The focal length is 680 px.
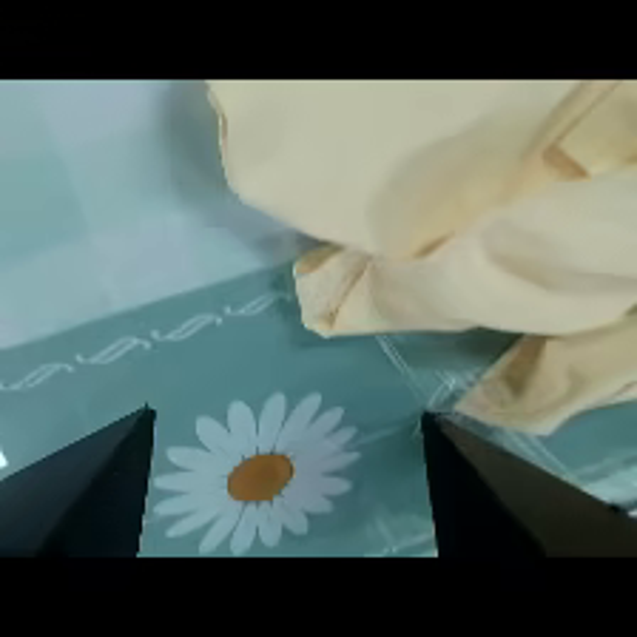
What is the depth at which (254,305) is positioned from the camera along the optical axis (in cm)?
32.2

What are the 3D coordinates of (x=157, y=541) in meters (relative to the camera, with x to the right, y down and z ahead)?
(-0.077, 0.117, 0.377)

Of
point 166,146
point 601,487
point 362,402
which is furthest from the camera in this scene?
point 601,487

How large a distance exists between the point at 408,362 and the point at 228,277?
118 millimetres

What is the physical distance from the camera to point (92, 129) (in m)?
0.263

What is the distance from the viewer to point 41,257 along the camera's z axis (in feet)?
0.914

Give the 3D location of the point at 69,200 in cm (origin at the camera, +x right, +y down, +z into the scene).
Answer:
(-9.1, -5.2, 27.2)

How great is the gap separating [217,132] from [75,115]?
0.182 feet

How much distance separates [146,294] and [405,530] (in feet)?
0.826

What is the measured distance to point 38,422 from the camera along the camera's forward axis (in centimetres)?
31.5

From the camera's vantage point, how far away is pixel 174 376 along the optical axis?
1.071ft

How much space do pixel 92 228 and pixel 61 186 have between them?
0.069ft

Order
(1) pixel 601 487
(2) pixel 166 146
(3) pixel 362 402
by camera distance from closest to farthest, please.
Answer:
(2) pixel 166 146 < (3) pixel 362 402 < (1) pixel 601 487

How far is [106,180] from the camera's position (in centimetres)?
27.3

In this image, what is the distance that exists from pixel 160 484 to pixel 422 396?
152 mm

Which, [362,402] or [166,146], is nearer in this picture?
[166,146]

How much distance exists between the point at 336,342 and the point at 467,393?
10.0 cm

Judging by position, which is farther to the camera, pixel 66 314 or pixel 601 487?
pixel 601 487

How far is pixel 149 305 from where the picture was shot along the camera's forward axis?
0.999ft

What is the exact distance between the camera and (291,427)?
1.206 ft

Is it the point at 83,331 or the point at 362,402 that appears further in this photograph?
the point at 362,402

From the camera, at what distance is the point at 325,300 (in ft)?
1.070

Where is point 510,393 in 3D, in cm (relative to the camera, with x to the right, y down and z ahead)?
(12.4, 3.7, 39.7)
